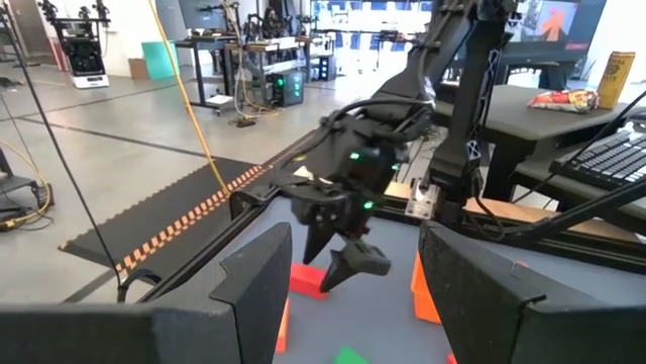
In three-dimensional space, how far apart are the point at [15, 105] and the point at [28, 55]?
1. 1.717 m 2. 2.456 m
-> 1.
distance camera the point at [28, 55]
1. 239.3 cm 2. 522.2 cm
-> 2.
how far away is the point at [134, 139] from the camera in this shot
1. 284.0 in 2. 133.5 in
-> 2.
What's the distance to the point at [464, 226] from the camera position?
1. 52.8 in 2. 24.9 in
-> 2.
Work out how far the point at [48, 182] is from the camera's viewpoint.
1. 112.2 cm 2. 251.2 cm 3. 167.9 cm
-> 2.
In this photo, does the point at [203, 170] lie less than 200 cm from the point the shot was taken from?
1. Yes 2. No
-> 2.
